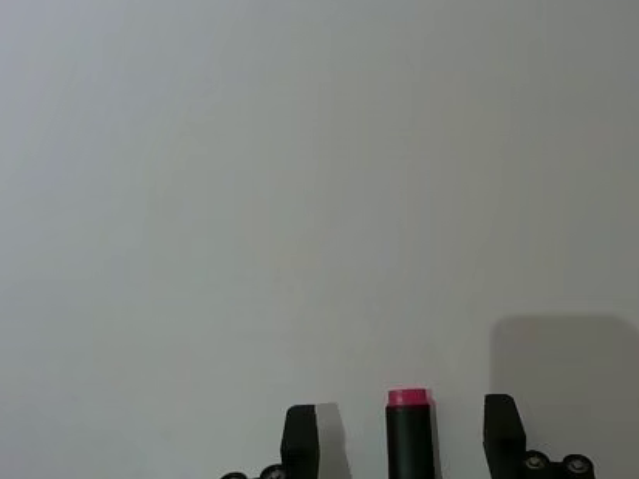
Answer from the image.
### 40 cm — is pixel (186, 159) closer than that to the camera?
yep

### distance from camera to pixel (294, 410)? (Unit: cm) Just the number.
16.3

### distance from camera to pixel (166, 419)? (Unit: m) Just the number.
0.215

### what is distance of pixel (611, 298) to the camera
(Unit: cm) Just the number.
21.0

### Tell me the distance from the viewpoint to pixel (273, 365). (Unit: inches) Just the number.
8.5

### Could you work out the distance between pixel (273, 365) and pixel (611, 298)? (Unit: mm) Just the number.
124

